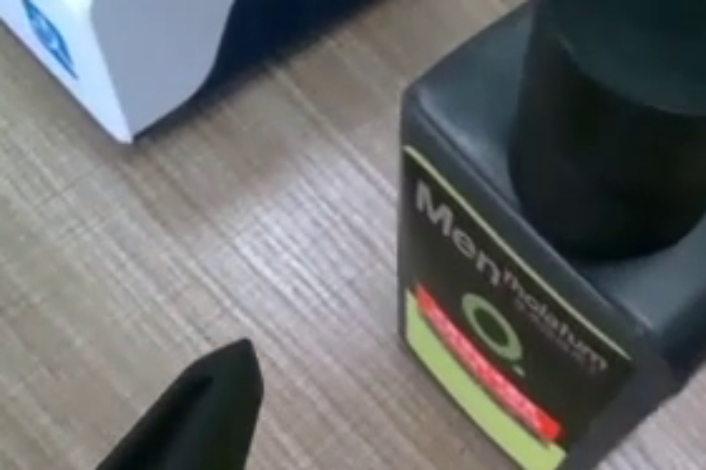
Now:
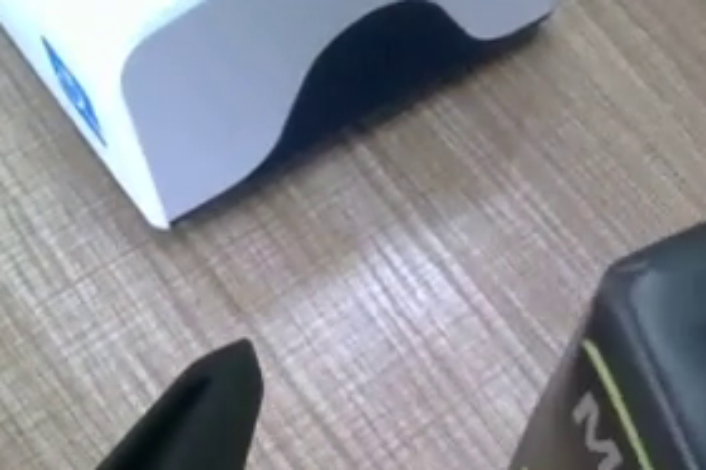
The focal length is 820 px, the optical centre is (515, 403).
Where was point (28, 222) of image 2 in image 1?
[17, 148]
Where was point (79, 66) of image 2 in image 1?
[52, 7]
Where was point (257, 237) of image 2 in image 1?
[203, 148]
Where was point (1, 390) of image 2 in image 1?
[12, 276]
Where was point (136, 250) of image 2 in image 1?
[107, 164]
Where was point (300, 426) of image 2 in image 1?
[251, 286]
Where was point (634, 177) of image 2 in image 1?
hidden
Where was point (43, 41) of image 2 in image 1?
out of view
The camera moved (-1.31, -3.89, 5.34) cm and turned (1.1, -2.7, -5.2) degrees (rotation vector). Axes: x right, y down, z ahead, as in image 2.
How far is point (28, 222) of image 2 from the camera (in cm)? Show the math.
Same point in image 1: (17, 148)
Lens distortion: small
Corrected for the turn = (17, 148) rotated by (-1.1, 2.7, 5.2) degrees = (95, 131)
Shift in y = 131 - 222 = -91 px
Pixels from centre = 131 - 403 = -272 px
Depth = (focal length · move down - pixels from centre · move ahead) / shift = (820 · (-3.89) - (-272) · 5.34) / (-91) = (-3189.8 - (-1452.48)) / (-91) = -1737.32 / (-91) = 19.1 cm
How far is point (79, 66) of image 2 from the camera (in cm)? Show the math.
Same point in image 1: (52, 7)
Lens distortion: small
Corrected for the turn = (52, 7) rotated by (-1.1, 2.7, 5.2) degrees = (141, -2)
Shift in y = -2 - 66 = -68 px
Pixels from centre = -2 - 403 = -405 px
Depth = (focal length · move down - pixels from centre · move ahead) / shift = (820 · (-3.89) - (-405) · 5.34) / (-68) = (-3189.8 - (-2162.7)) / (-68) = -1027.1 / (-68) = 15.1 cm
